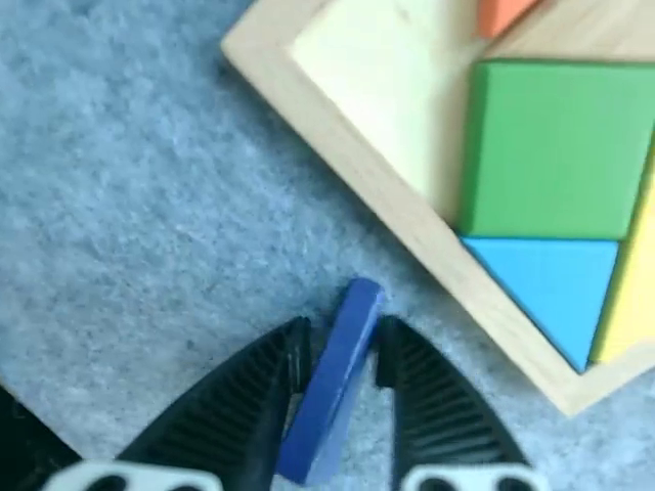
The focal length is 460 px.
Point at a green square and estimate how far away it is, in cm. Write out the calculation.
Location: (560, 132)
Edge pixels: (554, 238), (559, 62)
Span in pixels = √((559 - 554)² + (238 - 62)²) = 176 px
Actual span ≈ 3.4 cm
Depth = focal length · actual span / span in pixels = 460 · 3.4 / 176 = 8.9 cm
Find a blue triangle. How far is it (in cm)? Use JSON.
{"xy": [556, 278], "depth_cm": 10.0}
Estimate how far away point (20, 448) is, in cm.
12.9
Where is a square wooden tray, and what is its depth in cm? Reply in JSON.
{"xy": [364, 76], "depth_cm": 9.1}
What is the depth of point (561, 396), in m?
0.11
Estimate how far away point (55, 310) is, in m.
0.12
